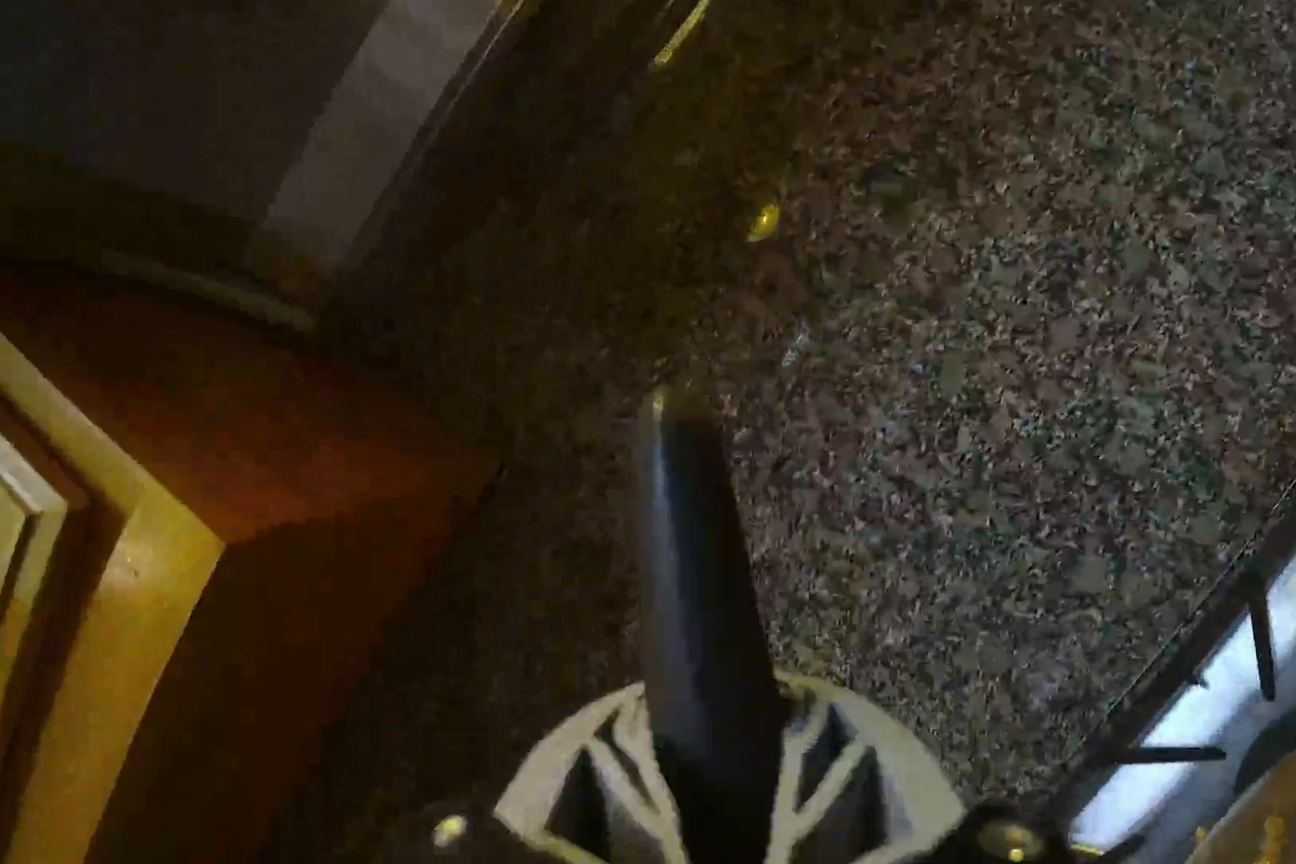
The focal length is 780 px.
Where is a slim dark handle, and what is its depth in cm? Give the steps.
Location: (715, 699)
Opposite edges: (646, 696), (772, 667)
Apparent span = √((772 − 646)² + (696 − 667)²) = 129 px
Physical span ≈ 1.7 cm
Depth = focal length × physical span ÷ apparent span = 780 × 1.7 ÷ 129 = 10.3 cm
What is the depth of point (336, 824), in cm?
61.0
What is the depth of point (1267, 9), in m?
0.47
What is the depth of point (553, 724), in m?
0.58
